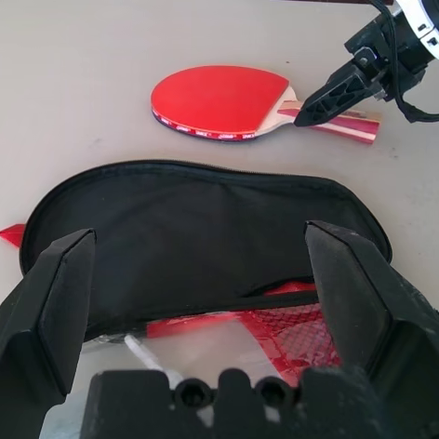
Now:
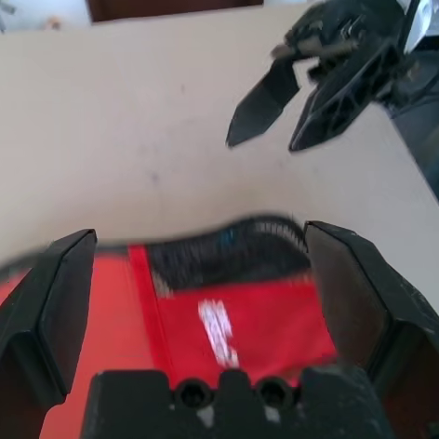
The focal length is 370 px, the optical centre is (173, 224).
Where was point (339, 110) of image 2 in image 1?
moved
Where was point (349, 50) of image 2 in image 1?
moved
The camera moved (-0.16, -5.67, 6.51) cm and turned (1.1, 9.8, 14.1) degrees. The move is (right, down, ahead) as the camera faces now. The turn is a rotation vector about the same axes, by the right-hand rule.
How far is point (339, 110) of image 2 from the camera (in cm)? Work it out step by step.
In image 1: it moved, so can't triangulate
Depth by eye ≈ 23.0 cm
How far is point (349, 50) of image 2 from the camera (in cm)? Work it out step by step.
In image 1: it moved, so can't triangulate
Depth by eye ≈ 23.7 cm
